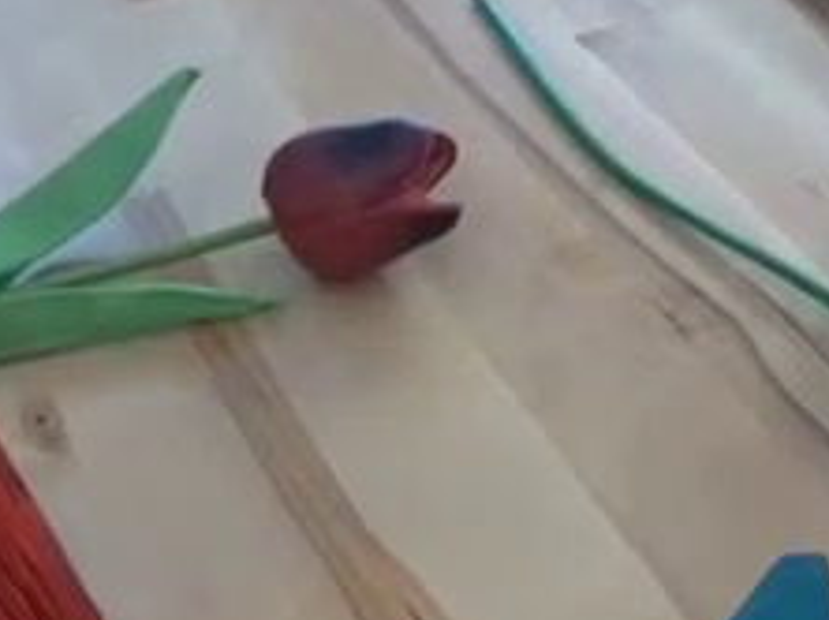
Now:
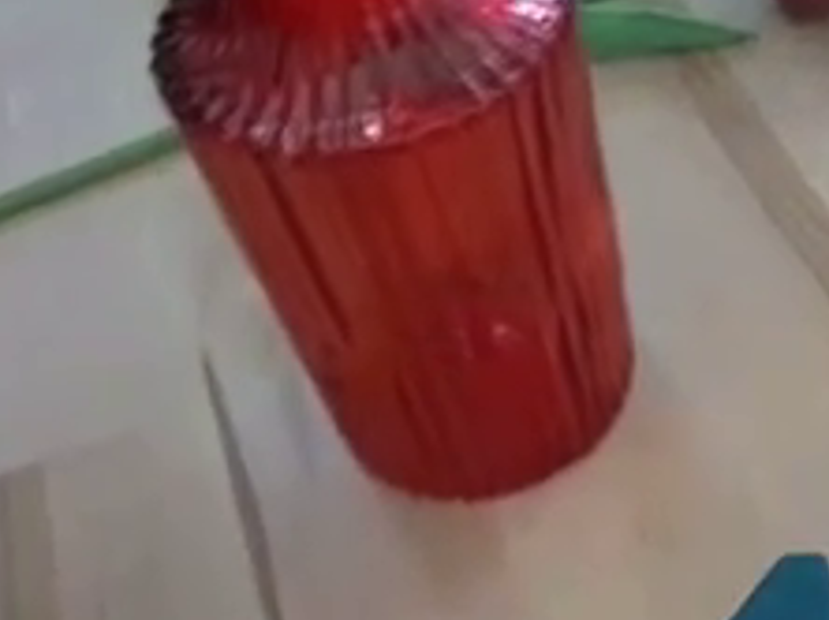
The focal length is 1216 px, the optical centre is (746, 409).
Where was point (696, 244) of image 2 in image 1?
[199, 536]
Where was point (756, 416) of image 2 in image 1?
out of view
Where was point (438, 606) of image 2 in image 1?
out of view
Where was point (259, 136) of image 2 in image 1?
out of view
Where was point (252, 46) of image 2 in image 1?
out of view
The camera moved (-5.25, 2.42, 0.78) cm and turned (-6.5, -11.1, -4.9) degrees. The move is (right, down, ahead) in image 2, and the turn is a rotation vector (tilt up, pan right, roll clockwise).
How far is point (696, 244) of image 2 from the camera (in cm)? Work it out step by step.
Match in image 1: (199, 536)
Lens distortion: small
Without the rotation = (199, 536) rotated by (6.5, 11.1, 4.9) degrees = (461, 359)
Shift in x = 461 - 696 = -235 px
Pixels from centre = 461 - 746 = -285 px
Depth = (focal length * move right - pixels from centre * move ahead) / shift = (1216 * (-5.25) - (-285) * 0.78) / (-235) = (-6384 - (-222.3)) / (-235) = -6161.7 / (-235) = 26.2 cm
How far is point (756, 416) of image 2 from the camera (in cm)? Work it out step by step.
Match in image 1: out of view, so can't triangulate
Depth: about 23.2 cm
